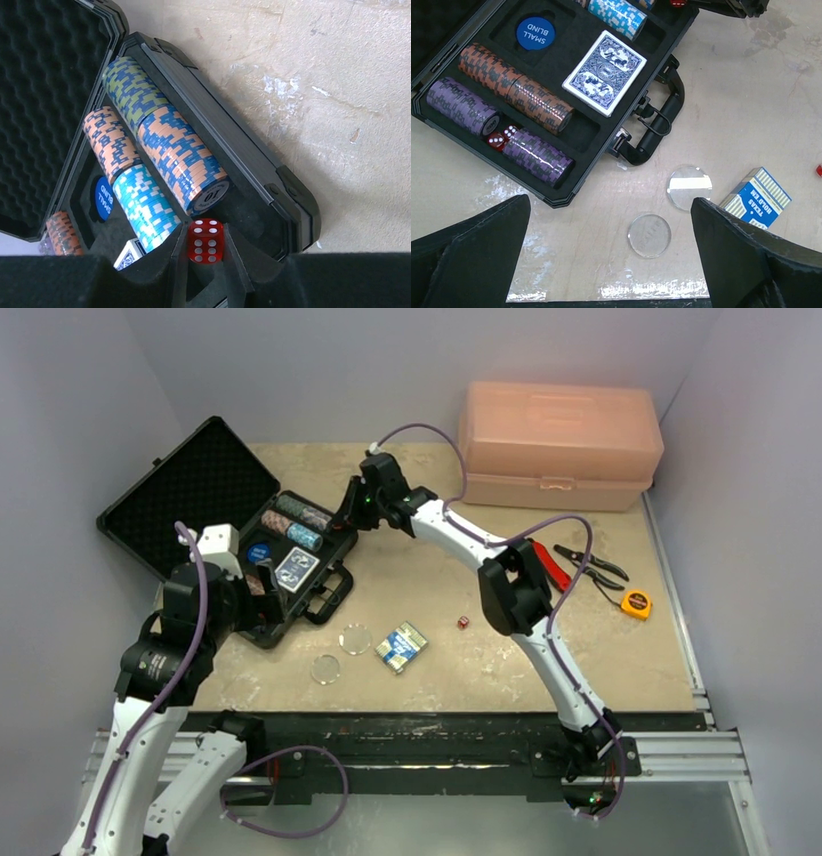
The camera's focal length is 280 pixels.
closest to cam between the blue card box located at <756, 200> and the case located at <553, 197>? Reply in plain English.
The case is closest.
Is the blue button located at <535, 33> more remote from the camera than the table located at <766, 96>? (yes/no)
no
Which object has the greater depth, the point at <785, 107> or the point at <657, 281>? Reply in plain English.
The point at <785, 107> sits farther back.
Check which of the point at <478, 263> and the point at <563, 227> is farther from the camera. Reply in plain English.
Looks like the point at <563, 227>.
